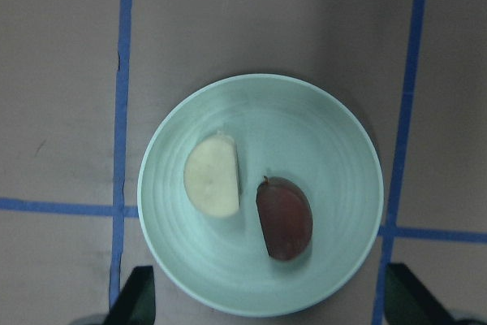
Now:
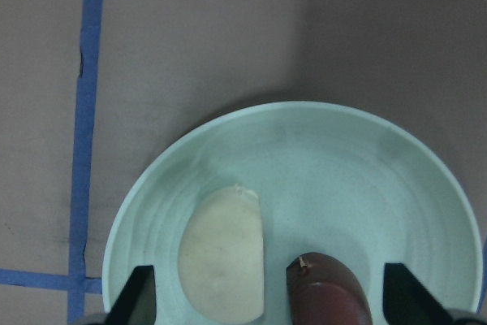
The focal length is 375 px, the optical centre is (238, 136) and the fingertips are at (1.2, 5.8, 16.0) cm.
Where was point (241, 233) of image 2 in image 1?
[221, 155]
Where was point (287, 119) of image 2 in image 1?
[248, 87]
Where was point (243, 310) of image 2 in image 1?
[225, 207]
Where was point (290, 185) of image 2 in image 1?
[256, 133]
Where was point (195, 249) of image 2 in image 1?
[193, 167]
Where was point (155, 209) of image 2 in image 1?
[169, 152]
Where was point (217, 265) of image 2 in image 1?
[207, 176]
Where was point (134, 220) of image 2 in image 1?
[155, 159]
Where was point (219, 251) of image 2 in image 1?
[208, 167]
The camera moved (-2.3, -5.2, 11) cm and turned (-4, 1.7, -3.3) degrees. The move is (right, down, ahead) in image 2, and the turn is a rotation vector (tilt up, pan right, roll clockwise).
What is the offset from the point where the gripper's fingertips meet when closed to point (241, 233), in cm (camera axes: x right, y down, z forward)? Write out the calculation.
Same point in image 1: (221, 155)
Lens distortion: small
Corrected for the turn = (221, 155) rotated by (4, -1.7, 3.3) degrees = (210, 127)
Shift in y = 127 - 233 = -106 px
Pixels from centre = 127 - 136 = -9 px
Depth = (focal length * move down - pixels from centre * move ahead) / shift = (375 * (-5.2) - (-9) * 11) / (-106) = (-1950 - (-99)) / (-106) = -1851 / (-106) = 17.5 cm
Right of the camera = (x - centre x) * depth / focal length = (241 - 238) * 17.5 / 375 = 0.1 cm
Down from the camera = (y - centre y) * depth / focal length = (233 - 136) * 17.5 / 375 = 4.5 cm
From the fingertips = (right, down, depth) - fingertips = (0.1, 4.5, 17.5) - (1.2, 5.8, 16.0) = (-1.1, -1.3, 1.5) cm
Would closing now pinch that exact spot? no
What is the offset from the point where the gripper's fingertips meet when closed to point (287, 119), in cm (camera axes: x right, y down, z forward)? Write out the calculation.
Same point in image 1: (248, 87)
Lens distortion: small
Corrected for the turn = (248, 87) rotated by (4, -1.7, 3.3) degrees = (241, 60)
Shift in y = 60 - 119 = -59 px
Pixels from centre = 60 - 136 = -76 px
Depth = (focal length * move down - pixels from centre * move ahead) / shift = (375 * (-5.2) - (-76) * 11) / (-59) = (-1950 - (-836)) / (-59) = -1114 / (-59) = 18.9 cm
Right of the camera = (x - centre x) * depth / focal length = (287 - 238) * 18.9 / 375 = 2.5 cm
Down from the camera = (y - centre y) * depth / focal length = (119 - 136) * 18.9 / 375 = -0.9 cm
From the fingertips = (right, down, depth) - fingertips = (2.5, -0.9, 18.9) - (1.2, 5.8, 16.0) = (1.3, -6.7, 2.9) cm
Would closing now pinch that exact spot? no
